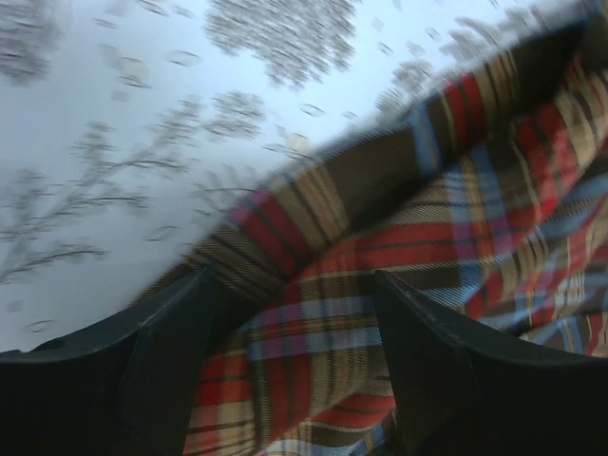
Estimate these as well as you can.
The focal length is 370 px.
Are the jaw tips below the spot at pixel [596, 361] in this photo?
no
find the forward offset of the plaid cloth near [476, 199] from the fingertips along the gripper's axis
0.037 m
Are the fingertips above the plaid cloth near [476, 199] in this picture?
no
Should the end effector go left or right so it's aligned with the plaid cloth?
right
